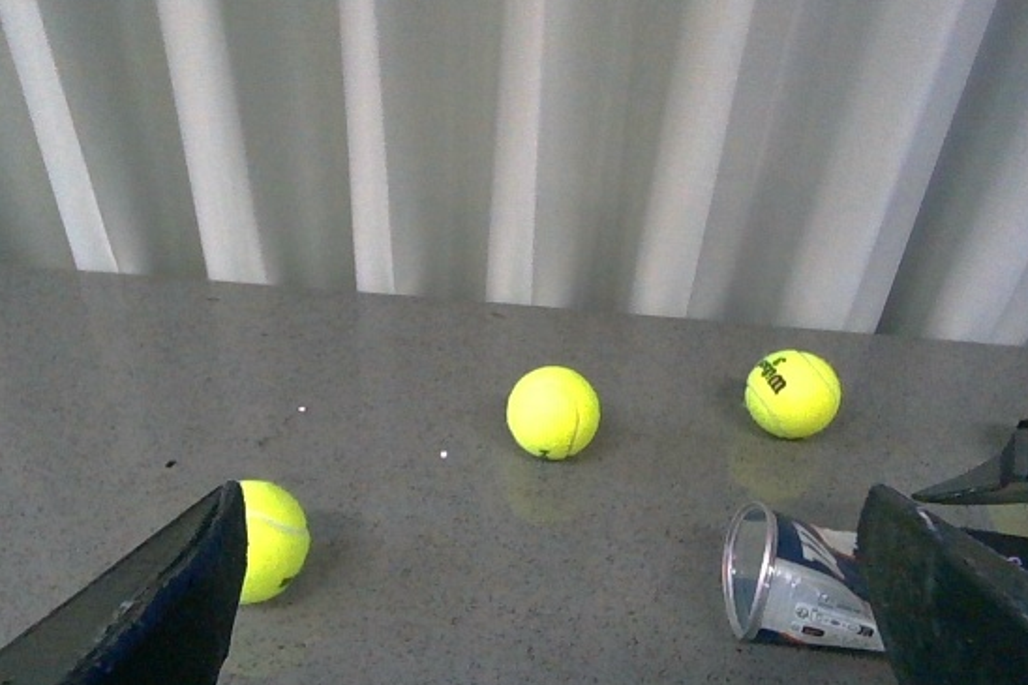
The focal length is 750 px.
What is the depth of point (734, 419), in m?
0.610
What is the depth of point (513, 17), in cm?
62.2
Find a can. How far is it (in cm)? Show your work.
Position in the image: (792, 580)
Endpoints: (799, 642), (809, 525)
Size in the image = √((809 − 799)² + (642 − 525)²) = 117 px
Physical size ≈ 6.3 cm
Distance = focal length × physical size ÷ size in the image = 750 × 6.3 ÷ 117 = 40.4 cm
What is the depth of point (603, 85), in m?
0.661
